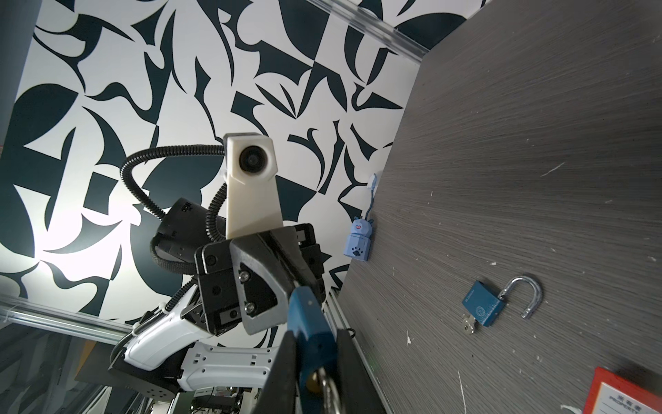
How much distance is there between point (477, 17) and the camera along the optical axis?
48.2 cm

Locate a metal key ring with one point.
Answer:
(328, 389)

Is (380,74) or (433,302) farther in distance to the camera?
(380,74)

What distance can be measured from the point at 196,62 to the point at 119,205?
41.7cm

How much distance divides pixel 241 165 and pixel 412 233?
15.10 inches

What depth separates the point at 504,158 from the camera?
0.319 m

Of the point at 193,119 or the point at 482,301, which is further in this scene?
the point at 193,119

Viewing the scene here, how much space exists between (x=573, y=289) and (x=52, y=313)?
1.062 m

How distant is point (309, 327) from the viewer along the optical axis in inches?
3.34

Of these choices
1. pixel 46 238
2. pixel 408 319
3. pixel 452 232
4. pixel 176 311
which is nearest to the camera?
pixel 176 311

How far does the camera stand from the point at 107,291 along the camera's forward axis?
25.70 inches

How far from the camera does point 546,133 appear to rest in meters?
0.277

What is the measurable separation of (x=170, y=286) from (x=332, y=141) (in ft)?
2.052

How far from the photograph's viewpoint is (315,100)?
2.275 feet

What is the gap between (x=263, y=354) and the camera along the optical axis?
1.402ft

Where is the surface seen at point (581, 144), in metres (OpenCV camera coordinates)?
(0.277, -0.064, 0.241)

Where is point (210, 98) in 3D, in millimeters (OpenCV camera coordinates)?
(-292, -288, 641)

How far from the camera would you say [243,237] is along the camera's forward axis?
0.560 ft
